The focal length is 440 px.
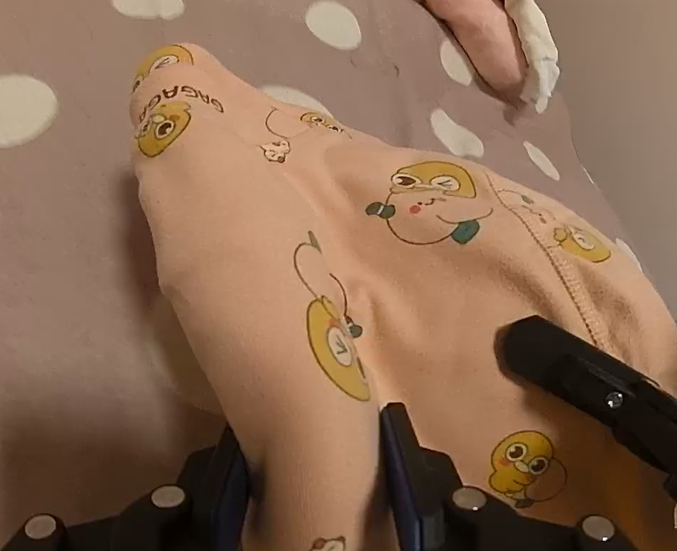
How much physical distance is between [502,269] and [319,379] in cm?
7.5

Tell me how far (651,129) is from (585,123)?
7.74 inches

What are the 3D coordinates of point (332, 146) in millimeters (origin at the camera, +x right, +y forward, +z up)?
(-2, 177, 54)

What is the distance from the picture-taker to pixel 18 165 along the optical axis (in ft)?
0.54

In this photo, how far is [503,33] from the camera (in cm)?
47.5

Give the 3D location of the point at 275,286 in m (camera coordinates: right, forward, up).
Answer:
(-0.015, 0.102, -0.003)

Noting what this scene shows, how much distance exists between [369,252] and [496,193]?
0.06 meters

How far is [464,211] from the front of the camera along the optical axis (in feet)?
0.49

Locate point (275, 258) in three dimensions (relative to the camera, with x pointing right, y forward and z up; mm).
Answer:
(-15, 105, 4)

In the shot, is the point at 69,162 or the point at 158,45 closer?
the point at 69,162

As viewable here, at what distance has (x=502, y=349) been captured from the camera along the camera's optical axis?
13.0cm

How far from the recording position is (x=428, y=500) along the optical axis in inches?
3.01

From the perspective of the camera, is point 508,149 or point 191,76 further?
point 508,149

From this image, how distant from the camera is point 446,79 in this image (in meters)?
0.49

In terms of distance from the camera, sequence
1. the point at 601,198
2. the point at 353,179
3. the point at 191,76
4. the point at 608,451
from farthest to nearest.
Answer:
1. the point at 601,198
2. the point at 353,179
3. the point at 191,76
4. the point at 608,451

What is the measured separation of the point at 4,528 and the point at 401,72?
1.614 feet

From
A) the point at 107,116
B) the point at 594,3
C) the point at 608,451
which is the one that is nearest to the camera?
the point at 608,451

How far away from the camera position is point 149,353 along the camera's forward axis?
0.15m

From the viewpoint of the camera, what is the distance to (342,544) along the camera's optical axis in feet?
0.26

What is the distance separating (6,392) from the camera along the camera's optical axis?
11.6 cm

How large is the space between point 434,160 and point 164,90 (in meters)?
0.11

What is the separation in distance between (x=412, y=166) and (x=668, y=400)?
125 millimetres

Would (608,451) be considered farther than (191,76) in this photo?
No
